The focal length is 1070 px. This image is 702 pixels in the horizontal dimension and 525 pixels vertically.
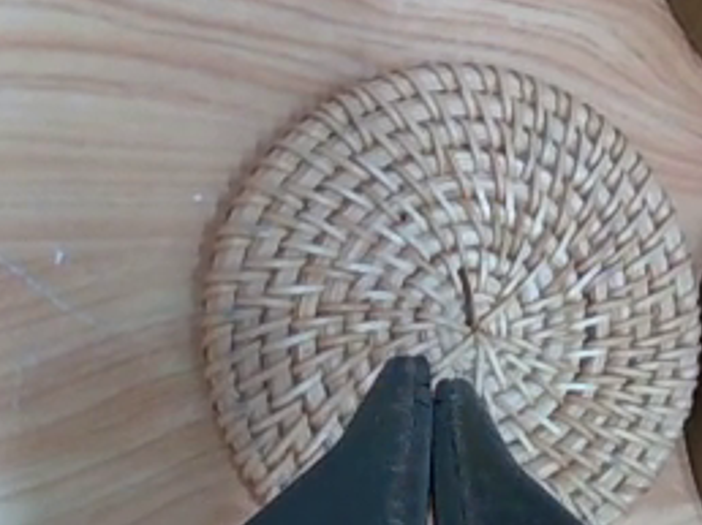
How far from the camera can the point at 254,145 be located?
0.194 meters

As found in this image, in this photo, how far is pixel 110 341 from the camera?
0.183 m

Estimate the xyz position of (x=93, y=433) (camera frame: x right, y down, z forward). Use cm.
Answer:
(-4.2, 2.8, 18.1)

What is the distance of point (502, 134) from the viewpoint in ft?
0.668

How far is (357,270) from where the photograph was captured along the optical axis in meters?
0.195

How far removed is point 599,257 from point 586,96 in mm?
33

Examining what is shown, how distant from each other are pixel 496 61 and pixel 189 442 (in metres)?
0.094

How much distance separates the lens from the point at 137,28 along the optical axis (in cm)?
18.9

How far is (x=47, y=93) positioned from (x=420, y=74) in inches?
2.63

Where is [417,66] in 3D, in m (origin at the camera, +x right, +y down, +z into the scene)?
(0.013, -0.037, 0.203)

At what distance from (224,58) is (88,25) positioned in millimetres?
24

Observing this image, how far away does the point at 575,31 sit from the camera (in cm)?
21.6

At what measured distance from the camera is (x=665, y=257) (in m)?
0.213

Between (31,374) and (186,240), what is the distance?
0.034m

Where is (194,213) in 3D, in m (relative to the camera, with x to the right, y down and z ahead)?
(-0.027, -0.009, 0.189)

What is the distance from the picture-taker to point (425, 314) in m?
0.199

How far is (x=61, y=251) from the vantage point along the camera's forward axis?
18.2cm

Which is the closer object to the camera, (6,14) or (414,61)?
(6,14)

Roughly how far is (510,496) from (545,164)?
4.71 inches
